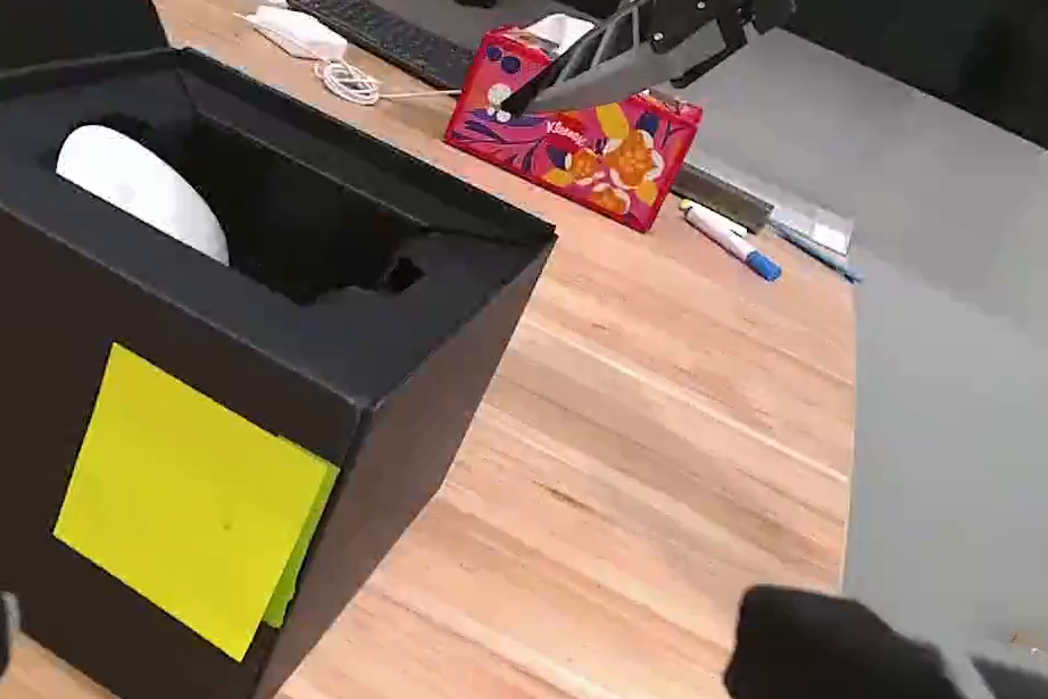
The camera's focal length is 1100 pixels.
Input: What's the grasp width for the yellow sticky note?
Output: 0.083 metres
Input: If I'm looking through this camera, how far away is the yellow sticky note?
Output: 0.355 metres
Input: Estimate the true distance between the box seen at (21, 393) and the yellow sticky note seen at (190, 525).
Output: 0.073 metres
